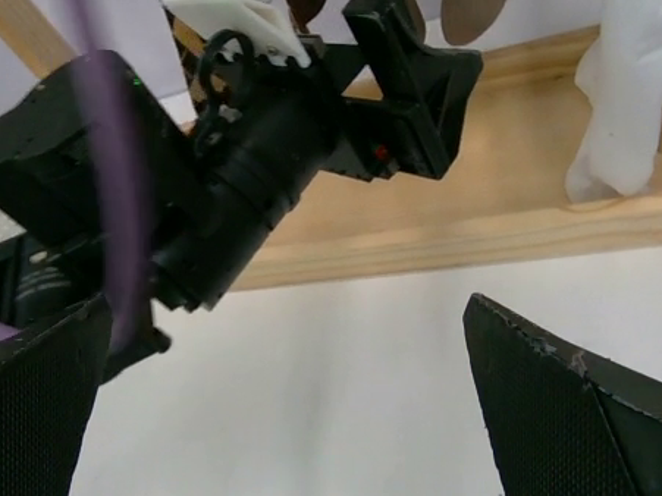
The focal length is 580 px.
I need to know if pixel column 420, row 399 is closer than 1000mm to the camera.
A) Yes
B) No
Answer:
A
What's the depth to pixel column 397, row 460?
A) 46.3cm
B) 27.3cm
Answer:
A
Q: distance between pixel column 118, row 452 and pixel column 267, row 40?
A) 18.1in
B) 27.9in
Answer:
A
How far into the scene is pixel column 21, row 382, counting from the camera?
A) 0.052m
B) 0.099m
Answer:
B
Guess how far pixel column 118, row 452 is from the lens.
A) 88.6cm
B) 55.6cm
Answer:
B
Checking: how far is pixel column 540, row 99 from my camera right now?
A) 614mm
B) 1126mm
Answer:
A
